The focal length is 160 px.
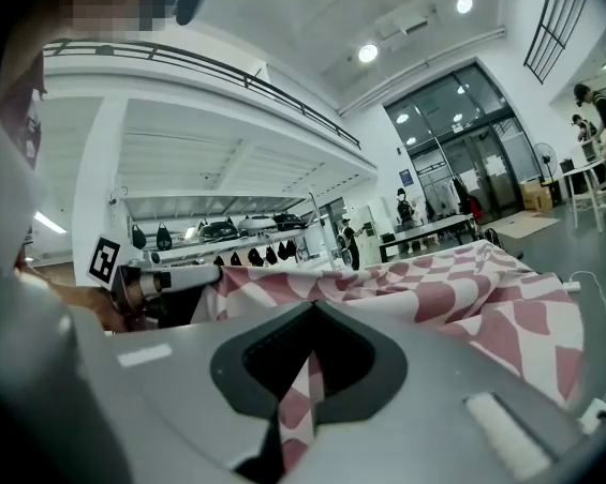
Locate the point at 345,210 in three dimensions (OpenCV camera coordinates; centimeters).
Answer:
(150.7, -110.5, 549.5)

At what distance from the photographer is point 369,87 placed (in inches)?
142.47

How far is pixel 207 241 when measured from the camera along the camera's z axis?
4.055 ft

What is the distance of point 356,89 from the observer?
12.749 feet

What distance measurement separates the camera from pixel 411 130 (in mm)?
3551

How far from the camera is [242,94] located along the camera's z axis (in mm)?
1312

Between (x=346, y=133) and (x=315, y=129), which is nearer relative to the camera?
(x=315, y=129)

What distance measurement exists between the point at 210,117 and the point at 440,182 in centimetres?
499.2

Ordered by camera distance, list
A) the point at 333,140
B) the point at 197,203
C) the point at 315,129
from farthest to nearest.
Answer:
the point at 333,140 → the point at 315,129 → the point at 197,203

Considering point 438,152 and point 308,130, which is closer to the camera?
point 308,130

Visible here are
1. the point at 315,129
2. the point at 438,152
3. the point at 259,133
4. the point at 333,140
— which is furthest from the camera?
the point at 438,152

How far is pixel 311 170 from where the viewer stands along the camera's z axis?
141.97 inches

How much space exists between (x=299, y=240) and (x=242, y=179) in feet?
15.099

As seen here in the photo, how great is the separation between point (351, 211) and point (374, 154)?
1.950 m

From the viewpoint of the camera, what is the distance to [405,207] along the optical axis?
3.329 meters

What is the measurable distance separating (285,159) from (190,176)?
5.750 feet

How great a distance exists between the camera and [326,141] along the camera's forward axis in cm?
251.3

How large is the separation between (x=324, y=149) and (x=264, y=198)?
1503mm

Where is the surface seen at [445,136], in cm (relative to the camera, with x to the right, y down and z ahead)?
(390.2, -282.2, 291.6)

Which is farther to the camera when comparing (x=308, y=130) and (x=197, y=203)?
(x=308, y=130)

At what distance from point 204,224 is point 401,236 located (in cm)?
229.0

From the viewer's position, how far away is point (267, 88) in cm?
219.0

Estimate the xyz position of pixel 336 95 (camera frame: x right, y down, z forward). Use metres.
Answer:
(1.051, -4.942, 4.149)
